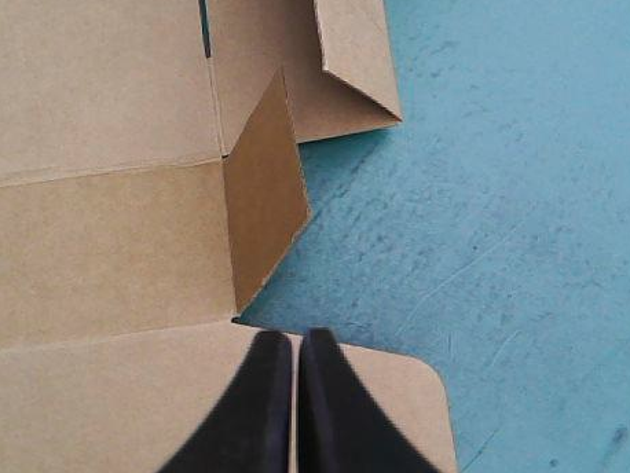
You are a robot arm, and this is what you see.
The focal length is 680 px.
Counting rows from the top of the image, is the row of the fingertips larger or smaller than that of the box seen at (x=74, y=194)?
larger
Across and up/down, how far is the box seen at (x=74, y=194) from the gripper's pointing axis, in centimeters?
left by 11.8 cm; down by 5.8 cm
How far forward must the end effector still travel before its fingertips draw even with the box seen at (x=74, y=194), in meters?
0.251 m
